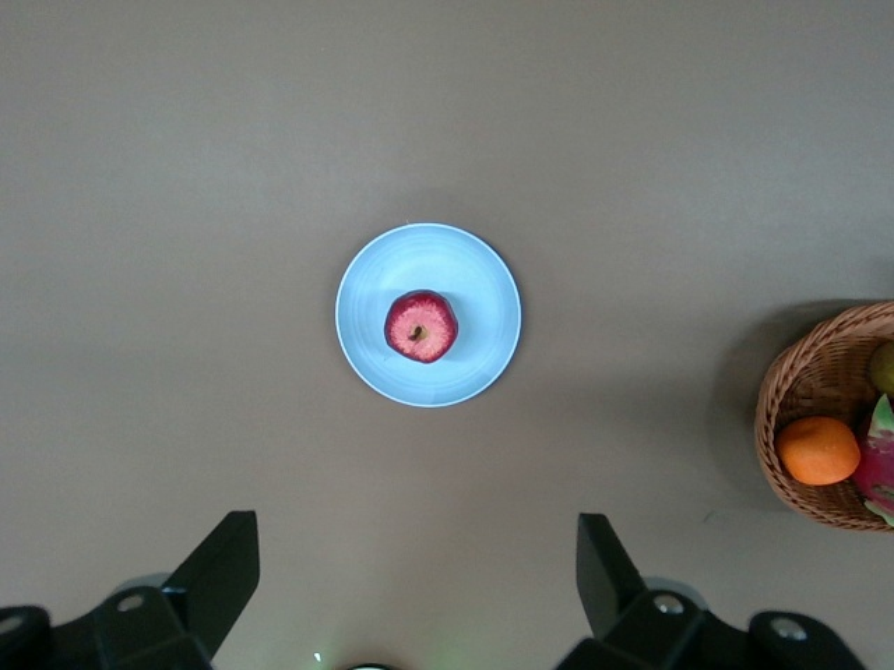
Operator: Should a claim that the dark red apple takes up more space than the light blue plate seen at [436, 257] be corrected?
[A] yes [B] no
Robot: [A] yes
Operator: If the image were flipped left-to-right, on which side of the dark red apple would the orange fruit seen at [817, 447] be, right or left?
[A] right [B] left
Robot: [B] left
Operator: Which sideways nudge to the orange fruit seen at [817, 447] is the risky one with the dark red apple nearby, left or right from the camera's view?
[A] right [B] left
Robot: [B] left
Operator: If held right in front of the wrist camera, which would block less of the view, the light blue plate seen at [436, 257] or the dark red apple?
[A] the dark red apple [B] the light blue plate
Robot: [A] the dark red apple
